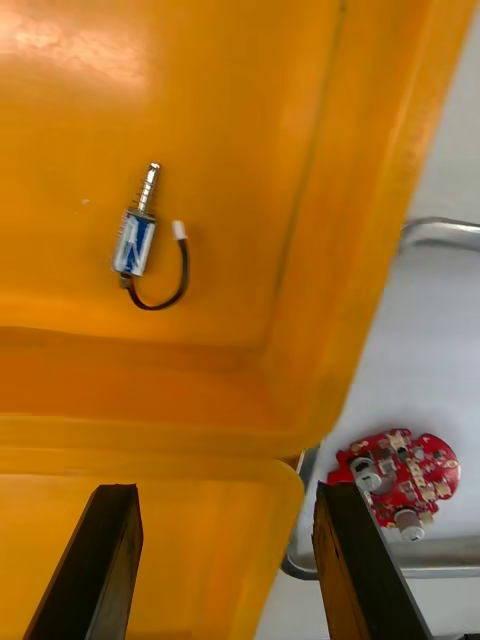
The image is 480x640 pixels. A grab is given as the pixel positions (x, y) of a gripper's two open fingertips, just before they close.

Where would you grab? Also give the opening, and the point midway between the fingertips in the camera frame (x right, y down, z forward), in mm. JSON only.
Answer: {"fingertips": [[99, 219], [174, 242]], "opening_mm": 37, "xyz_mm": [-46, -39, 193]}

